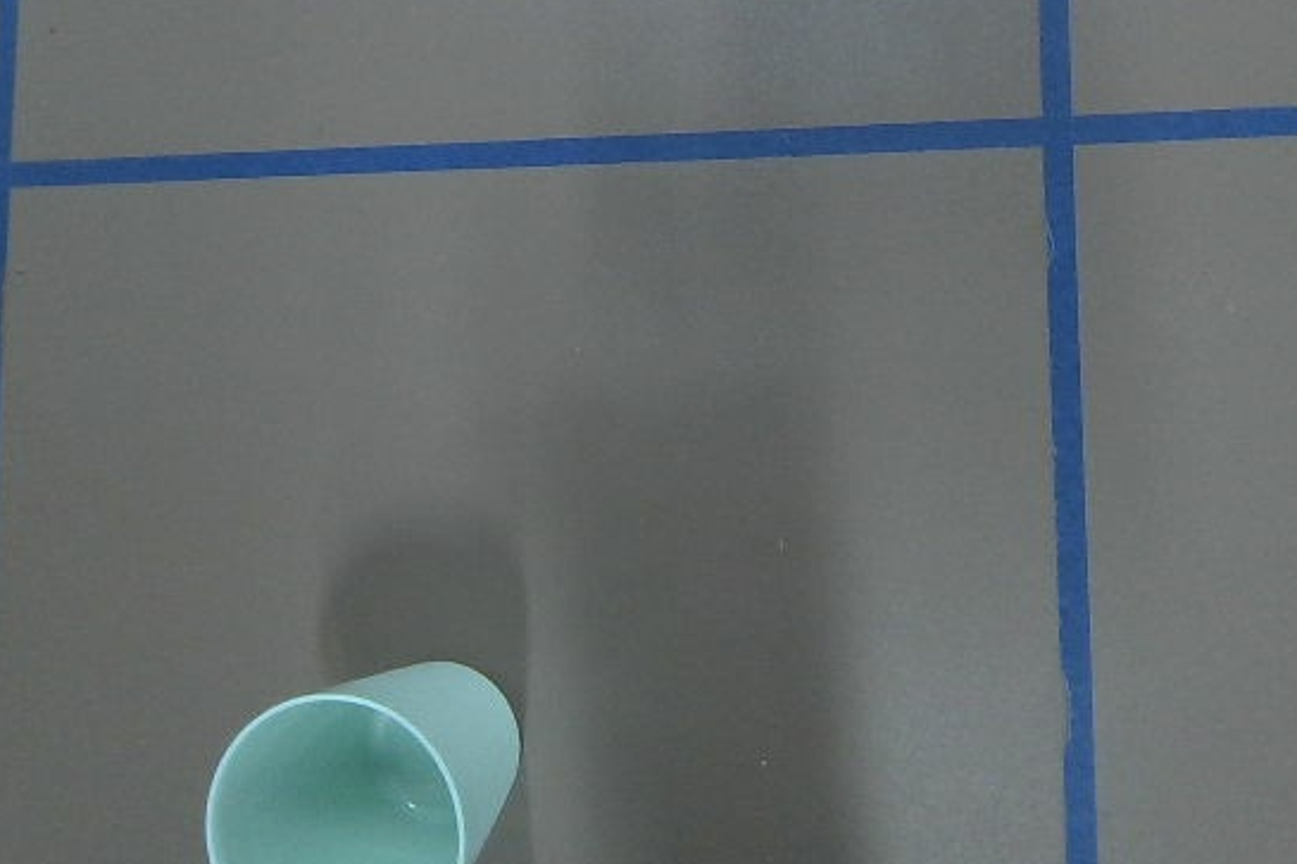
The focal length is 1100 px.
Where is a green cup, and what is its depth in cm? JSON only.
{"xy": [374, 779], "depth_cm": 38.8}
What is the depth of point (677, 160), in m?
0.40
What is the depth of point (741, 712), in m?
0.38
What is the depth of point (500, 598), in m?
0.39
